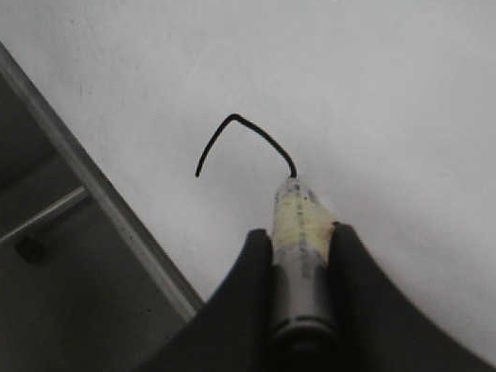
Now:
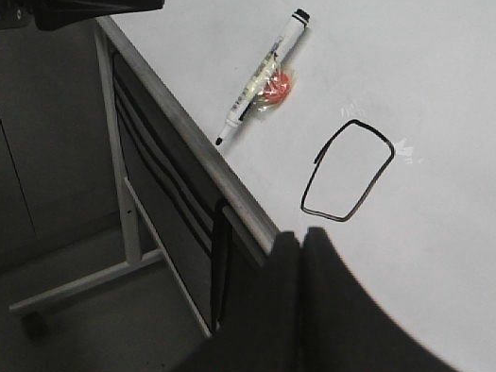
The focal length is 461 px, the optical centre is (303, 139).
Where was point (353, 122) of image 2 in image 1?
[235, 117]
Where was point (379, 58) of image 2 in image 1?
[253, 9]
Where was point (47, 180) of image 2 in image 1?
out of view
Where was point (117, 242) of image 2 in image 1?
hidden
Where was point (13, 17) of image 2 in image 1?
moved
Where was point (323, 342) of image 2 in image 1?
on the gripper
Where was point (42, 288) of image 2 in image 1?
[24, 213]
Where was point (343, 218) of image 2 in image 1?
hidden
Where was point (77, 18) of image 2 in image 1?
moved
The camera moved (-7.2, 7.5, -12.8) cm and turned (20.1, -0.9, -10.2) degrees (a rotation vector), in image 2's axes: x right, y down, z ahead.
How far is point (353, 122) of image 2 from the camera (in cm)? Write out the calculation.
Match in image 1: (235, 117)
Lens distortion: small
Without the rotation = (235, 117) rotated by (-20.1, 0.9, 10.2) degrees = (230, 270)
Parallax in y = 270 - 122 = 148 px
Pixels from centre = 270 - 139 = 131 px
Depth = (focal length · move down - pixels from centre · move ahead) / parallax = (461 · 7.5 - 131 · (-12.8)) / 148 = (3457.5 - (-1676.8)) / 148 = 5134.3 / 148 = 34.7 cm
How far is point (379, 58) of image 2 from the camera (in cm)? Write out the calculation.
Match in image 1: (253, 9)
Lens distortion: small
Without the rotation = (253, 9) rotated by (-20.1, 0.9, 10.2) degrees = (271, 167)
Parallax in y = 167 - 58 = 109 px
Pixels from centre = 167 - 139 = 28 px
Depth = (focal length · move down - pixels from centre · move ahead) / parallax = (461 · 7.5 - 28 · (-12.8)) / 109 = (3457.5 - (-358.4)) / 109 = 3815.9 / 109 = 35.0 cm
